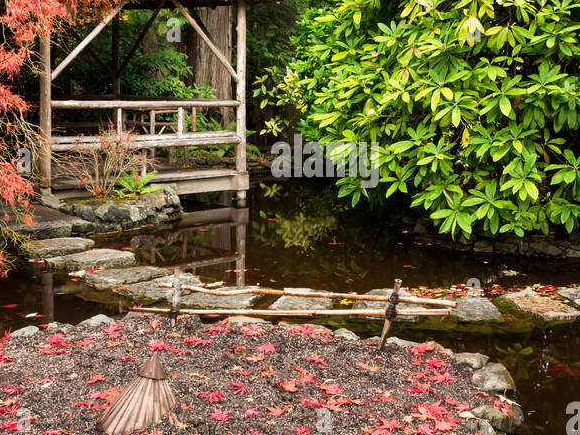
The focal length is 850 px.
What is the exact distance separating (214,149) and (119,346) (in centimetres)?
1071

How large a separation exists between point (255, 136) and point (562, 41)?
10.7m

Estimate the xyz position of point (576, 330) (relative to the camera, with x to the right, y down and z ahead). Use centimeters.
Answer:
(223, 88, 657)

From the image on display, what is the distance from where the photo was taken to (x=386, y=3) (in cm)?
965

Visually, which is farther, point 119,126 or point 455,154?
point 119,126

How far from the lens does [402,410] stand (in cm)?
459

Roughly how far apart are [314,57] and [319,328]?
21.5 ft

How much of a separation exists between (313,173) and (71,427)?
979 cm

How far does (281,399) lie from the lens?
15.4 ft

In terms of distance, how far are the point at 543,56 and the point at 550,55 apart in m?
0.21

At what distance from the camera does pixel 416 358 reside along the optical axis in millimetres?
5408

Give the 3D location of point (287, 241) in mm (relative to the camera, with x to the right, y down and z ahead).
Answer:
(-23, 281, 10029)

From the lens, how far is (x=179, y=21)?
1675cm

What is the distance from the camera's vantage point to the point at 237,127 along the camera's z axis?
42.6ft

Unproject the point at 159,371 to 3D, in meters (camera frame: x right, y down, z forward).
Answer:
(-0.64, 0.76, 4.25)

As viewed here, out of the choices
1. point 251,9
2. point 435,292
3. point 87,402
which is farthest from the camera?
point 251,9

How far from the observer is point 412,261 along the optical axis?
886cm

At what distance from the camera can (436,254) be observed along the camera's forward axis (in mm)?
9197

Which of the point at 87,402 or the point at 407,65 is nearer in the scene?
the point at 87,402

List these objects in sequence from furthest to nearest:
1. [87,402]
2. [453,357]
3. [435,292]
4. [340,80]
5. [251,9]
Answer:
[251,9]
[340,80]
[435,292]
[453,357]
[87,402]

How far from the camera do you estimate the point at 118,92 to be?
1469 cm

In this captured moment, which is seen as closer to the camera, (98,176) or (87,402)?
(87,402)

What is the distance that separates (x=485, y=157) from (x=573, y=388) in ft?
12.1
